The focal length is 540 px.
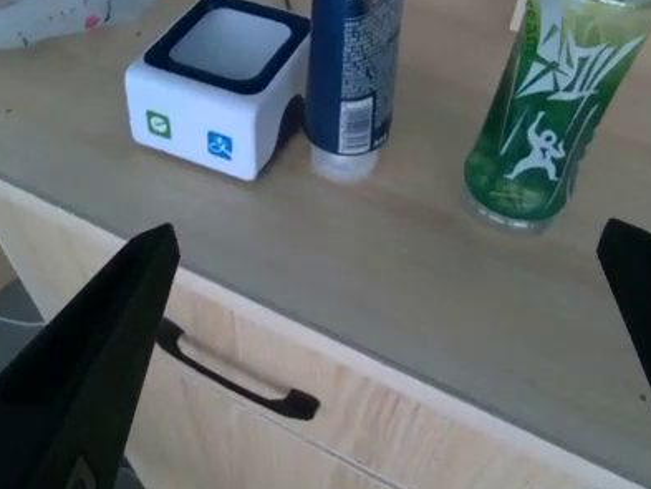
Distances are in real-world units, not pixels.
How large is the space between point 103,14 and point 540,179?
1.262ft

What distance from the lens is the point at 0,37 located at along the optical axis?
393 millimetres

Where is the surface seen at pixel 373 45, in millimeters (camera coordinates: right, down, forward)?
(26, -106, 293)

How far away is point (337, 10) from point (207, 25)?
136 millimetres

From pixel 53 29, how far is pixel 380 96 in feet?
0.90

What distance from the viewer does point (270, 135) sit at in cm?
35.3

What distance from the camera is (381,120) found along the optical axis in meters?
0.33

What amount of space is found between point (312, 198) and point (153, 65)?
127 millimetres

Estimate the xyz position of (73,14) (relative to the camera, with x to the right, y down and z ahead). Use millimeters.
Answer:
(-197, -181, 442)

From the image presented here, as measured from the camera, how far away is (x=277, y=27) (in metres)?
0.37

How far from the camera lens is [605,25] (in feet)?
0.79

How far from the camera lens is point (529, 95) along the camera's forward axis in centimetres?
28.0

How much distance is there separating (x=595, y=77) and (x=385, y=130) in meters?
0.13

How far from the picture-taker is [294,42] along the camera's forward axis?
0.36 meters

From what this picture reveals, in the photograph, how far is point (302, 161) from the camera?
0.38m

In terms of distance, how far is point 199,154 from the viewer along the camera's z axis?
1.172ft

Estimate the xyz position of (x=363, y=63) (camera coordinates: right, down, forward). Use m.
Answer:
(0.021, -0.097, 0.295)

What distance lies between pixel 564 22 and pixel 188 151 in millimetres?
232
